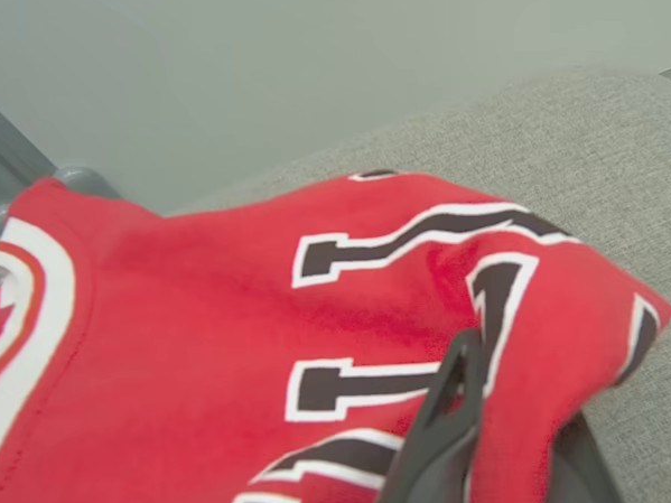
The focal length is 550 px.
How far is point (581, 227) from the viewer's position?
0.18 m

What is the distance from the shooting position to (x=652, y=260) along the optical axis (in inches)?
6.50

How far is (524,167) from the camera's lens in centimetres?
20.1

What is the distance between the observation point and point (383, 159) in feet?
0.75

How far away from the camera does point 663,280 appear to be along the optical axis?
15.9 cm

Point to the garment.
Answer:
(154, 368)

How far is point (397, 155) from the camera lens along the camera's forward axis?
0.740 feet

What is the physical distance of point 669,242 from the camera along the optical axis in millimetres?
167
